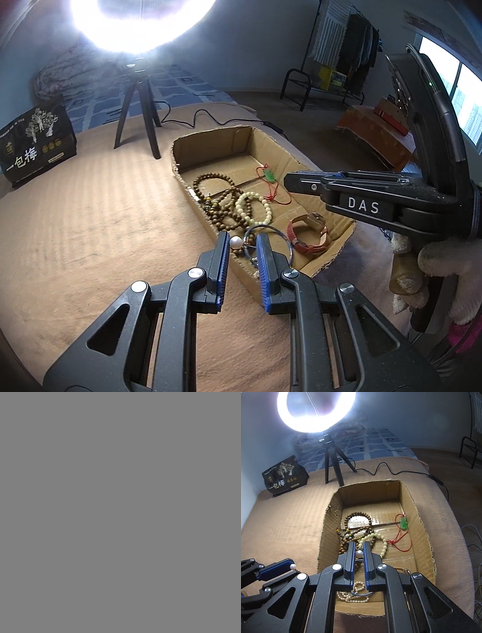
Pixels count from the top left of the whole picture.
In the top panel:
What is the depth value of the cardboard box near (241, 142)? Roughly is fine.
approximately 14 inches
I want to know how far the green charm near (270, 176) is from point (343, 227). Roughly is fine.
approximately 6 inches
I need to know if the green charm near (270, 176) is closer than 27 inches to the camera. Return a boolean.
true
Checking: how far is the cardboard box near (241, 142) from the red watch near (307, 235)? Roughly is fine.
approximately 8 inches
